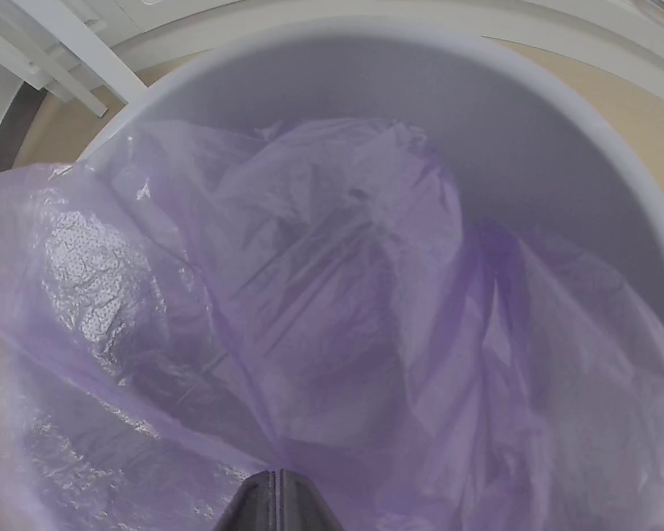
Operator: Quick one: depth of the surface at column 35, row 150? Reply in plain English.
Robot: The camera sees the surface at column 35, row 150 at a depth of 53.5 cm.
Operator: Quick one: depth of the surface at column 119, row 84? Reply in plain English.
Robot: The camera sees the surface at column 119, row 84 at a depth of 22.8 cm.
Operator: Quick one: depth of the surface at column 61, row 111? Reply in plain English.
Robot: The camera sees the surface at column 61, row 111 at a depth of 55.3 cm.
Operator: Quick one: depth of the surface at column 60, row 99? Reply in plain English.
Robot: The camera sees the surface at column 60, row 99 at a depth of 57.6 cm.
